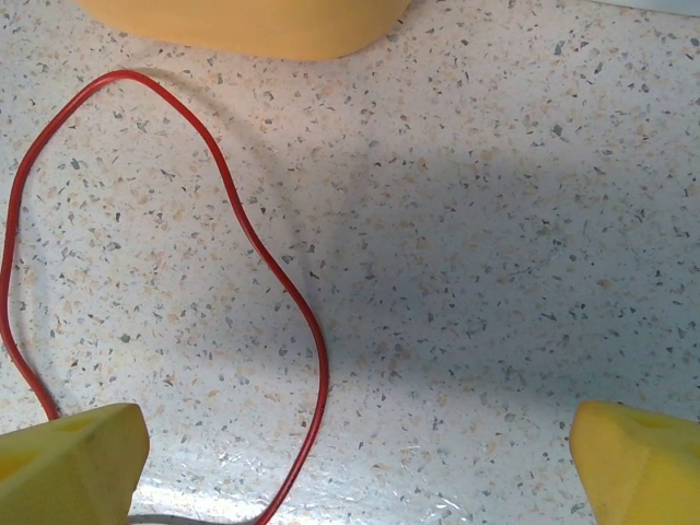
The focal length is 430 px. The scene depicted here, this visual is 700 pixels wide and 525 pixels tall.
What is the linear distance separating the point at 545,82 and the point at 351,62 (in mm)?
73

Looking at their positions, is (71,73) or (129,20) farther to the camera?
(71,73)

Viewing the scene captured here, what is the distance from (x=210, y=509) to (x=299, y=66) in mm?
172

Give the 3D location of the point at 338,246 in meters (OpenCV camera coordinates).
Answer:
(-0.005, -0.008, 0.161)

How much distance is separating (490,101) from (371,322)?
0.308 feet

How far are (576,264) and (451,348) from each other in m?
0.054

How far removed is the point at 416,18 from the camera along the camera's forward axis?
0.165m

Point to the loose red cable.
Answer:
(266, 256)

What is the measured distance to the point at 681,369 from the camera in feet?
0.479

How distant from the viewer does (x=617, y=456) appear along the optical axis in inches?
3.10

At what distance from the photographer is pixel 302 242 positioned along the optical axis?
0.162 metres

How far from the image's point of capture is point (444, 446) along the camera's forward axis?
0.495ft

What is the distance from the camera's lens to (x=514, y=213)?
0.511 ft

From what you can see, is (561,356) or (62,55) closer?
(561,356)

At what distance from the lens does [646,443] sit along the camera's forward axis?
7.1cm

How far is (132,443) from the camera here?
0.089 metres

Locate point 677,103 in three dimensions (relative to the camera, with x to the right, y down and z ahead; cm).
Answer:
(11.8, -5.9, 15.4)
